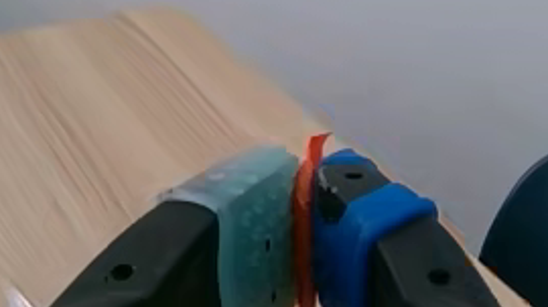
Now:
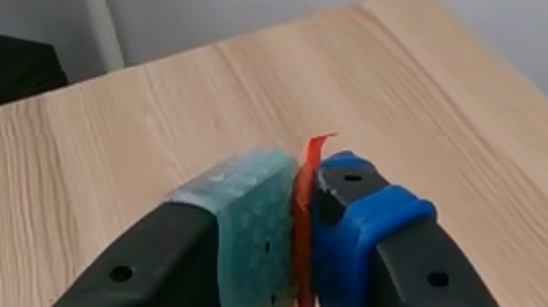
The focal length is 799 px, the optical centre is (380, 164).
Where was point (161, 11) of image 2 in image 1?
out of view
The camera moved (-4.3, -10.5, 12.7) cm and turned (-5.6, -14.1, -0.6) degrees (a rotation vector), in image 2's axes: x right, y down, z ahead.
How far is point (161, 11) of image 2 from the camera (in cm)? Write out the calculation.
Same point in image 1: out of view, so can't triangulate
Depth ≈ 132.7 cm
